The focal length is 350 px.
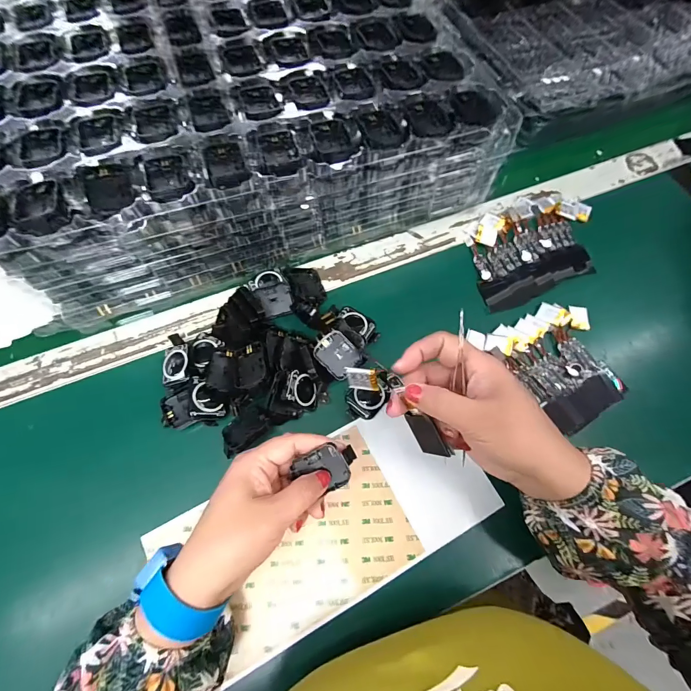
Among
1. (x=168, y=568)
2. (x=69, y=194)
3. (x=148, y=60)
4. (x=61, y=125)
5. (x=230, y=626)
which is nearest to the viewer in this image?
(x=168, y=568)

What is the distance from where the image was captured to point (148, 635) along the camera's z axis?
0.189m

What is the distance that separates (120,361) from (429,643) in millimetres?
342

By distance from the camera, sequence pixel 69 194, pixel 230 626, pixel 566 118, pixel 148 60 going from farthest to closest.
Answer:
1. pixel 566 118
2. pixel 148 60
3. pixel 69 194
4. pixel 230 626

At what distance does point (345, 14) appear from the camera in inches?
14.90

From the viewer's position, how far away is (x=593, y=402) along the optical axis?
1.056ft

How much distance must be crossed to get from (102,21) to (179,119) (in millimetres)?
175

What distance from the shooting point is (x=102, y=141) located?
0.294 meters

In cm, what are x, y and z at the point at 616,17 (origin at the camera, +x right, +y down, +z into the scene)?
(36.6, -44.3, 49.1)

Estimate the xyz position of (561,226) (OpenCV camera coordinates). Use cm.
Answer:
(24.7, -13.6, 40.6)

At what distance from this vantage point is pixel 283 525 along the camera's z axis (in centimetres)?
21.5

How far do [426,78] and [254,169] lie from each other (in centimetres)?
19.4

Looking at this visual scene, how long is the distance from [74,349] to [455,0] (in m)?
0.644

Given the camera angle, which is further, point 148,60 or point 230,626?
point 148,60

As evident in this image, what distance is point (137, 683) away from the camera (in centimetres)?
18.0

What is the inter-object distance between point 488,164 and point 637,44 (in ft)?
1.142

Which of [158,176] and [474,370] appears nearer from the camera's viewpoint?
[474,370]

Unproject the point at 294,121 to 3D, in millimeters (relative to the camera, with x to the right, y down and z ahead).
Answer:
(-45, -196, 309)

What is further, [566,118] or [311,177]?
[566,118]

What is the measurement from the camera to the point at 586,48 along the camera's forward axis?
1.539 ft

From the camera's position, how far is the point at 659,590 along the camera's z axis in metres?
0.227

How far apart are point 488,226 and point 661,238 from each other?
10.01 inches

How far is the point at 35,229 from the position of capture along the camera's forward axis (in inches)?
10.15
